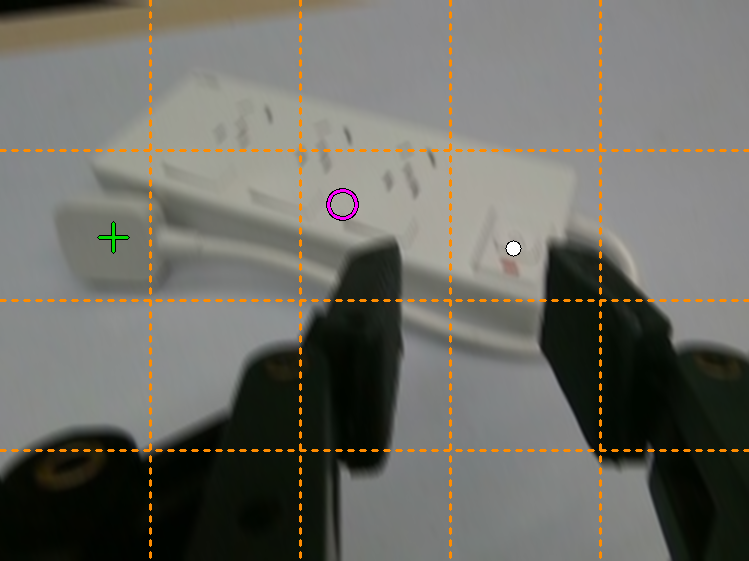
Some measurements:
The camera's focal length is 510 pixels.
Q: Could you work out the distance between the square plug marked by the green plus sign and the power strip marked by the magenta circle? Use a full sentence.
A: From the square plug marked by the green plus sign to the power strip marked by the magenta circle it is 9.1 cm.
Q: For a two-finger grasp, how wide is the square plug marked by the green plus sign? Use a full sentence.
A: The real width of the square plug marked by the green plus sign is roughly 3.7 cm.
